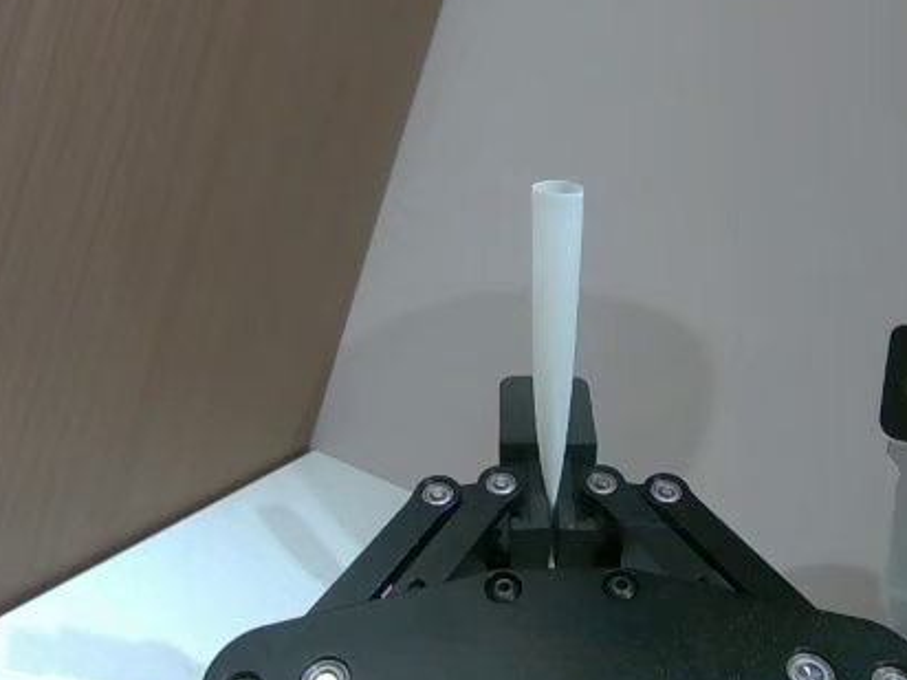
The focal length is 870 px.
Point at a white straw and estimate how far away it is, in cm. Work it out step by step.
Pixel: (553, 199)
Endpoints: (558, 181), (558, 489)
Size in the image = 489 - 181 = 308 px
Physical size ≈ 5.6 cm
Depth = focal length · physical size / size in the image = 870 · 5.6 / 308 = 15.8 cm
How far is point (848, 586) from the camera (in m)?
0.706
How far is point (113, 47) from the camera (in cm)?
42.3
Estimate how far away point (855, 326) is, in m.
0.694
